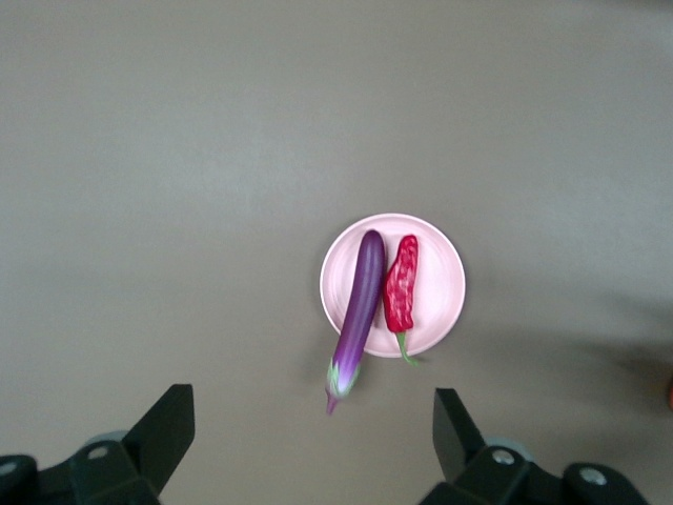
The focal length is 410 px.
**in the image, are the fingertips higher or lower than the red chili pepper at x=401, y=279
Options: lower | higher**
lower

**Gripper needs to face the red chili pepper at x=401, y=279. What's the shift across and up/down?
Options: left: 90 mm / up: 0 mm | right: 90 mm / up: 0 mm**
right: 90 mm / up: 0 mm

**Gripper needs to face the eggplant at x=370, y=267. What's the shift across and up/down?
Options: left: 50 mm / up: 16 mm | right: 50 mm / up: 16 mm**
right: 50 mm / up: 16 mm

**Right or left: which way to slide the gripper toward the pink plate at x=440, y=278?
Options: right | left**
right

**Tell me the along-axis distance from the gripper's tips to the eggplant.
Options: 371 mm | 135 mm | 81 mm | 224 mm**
371 mm

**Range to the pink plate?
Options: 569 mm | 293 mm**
569 mm

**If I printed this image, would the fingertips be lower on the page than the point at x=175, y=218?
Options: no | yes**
yes

